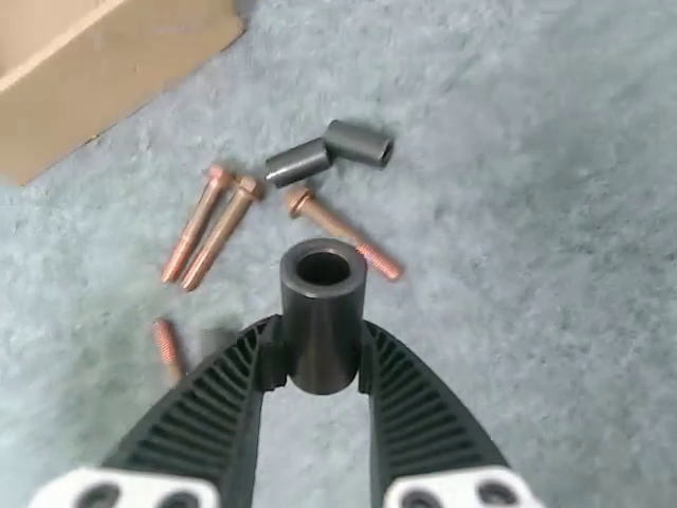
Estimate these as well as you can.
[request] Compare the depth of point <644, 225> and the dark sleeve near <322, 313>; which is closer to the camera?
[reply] dark sleeve near <322, 313>
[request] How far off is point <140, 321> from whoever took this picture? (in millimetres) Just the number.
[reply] 287
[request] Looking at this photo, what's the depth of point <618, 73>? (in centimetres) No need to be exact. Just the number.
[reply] 24
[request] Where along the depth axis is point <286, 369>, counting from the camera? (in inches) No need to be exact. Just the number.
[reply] 5
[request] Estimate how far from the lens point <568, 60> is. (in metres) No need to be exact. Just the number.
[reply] 0.24
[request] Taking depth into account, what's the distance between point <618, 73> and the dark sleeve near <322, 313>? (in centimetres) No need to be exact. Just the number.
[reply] 22
